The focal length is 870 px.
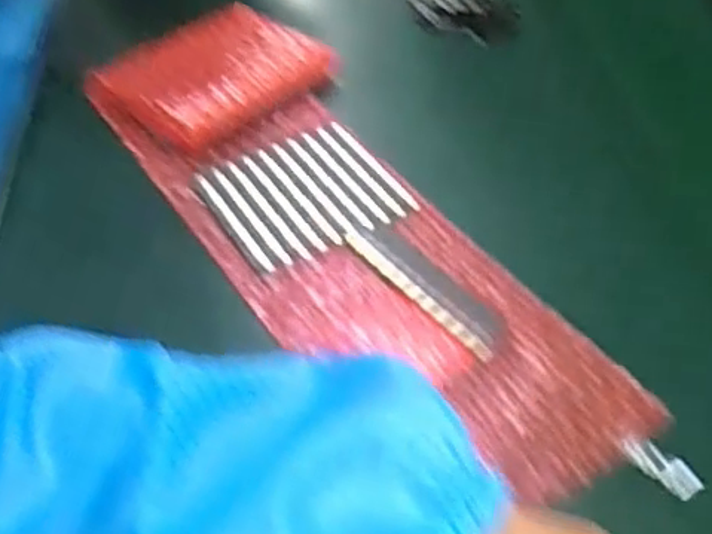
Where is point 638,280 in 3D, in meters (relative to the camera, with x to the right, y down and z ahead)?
(0.190, 0.009, 0.590)

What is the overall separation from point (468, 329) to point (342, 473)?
0.611ft

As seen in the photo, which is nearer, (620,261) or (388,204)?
(388,204)

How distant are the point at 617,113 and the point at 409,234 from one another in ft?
0.594

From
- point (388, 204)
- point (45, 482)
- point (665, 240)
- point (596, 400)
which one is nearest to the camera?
point (45, 482)

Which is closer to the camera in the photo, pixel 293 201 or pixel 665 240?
pixel 293 201

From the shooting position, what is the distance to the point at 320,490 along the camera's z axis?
22.6 cm

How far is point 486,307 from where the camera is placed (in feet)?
1.368

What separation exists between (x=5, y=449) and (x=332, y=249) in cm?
21.5

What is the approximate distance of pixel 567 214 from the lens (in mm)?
593

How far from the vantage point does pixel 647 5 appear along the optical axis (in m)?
0.898

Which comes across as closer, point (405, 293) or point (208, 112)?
point (405, 293)

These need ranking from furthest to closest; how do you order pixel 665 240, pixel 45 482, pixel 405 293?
1. pixel 665 240
2. pixel 405 293
3. pixel 45 482

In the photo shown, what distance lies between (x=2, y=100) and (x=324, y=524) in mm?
649

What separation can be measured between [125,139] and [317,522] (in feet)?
1.145

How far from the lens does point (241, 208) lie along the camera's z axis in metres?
0.469

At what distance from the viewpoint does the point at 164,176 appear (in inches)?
19.14

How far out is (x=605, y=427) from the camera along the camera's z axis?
37.2 centimetres

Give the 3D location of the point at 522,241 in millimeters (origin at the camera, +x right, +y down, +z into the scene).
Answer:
(120, -19, 629)

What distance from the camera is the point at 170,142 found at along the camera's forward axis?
1.636ft

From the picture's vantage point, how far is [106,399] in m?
0.283

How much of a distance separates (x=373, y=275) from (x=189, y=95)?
15.7 cm

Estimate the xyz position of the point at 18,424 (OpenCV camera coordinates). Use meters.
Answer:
(-0.105, 0.049, 0.271)
